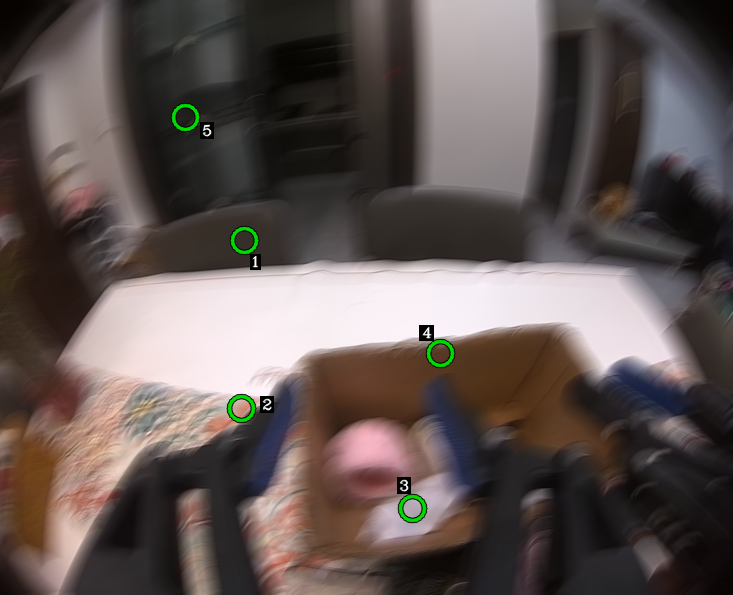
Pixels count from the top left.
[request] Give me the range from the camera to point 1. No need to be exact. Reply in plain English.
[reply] Depth: 565 mm.
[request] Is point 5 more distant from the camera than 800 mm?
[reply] Yes.
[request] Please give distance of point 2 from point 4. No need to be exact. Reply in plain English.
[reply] Roughly 273 mm in a straight line.
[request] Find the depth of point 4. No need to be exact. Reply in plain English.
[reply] 218 mm or so.
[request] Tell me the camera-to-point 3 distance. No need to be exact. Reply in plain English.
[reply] Looks like 213 mm.
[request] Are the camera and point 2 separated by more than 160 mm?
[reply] Yes.
